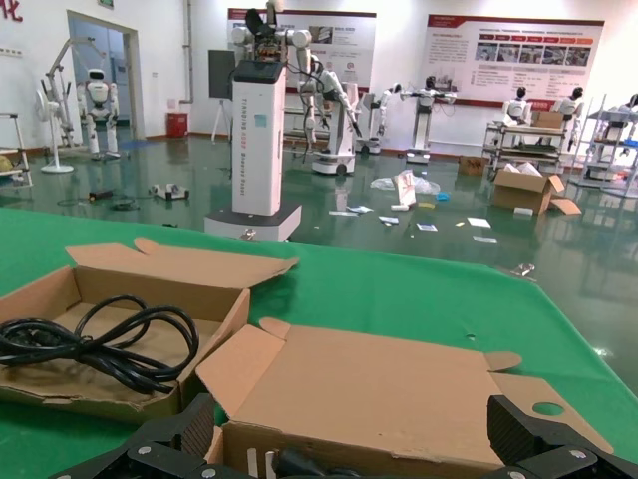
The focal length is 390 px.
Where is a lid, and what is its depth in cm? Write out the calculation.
Pixel: (184, 264)
Edges: (68, 247), (277, 275)
Size in pixels = sqrt((277 - 68)^2 + (275 - 247)^2) = 211 px
Physical size: about 31.1 cm
Distance from the camera = focal length * physical size / size in pixels = 390 * 31.1 / 211 = 57.5 cm
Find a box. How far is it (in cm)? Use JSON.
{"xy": [200, 281], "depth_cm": 50.9}
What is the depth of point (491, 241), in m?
3.357
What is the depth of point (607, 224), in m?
4.179
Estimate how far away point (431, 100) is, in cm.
630.7
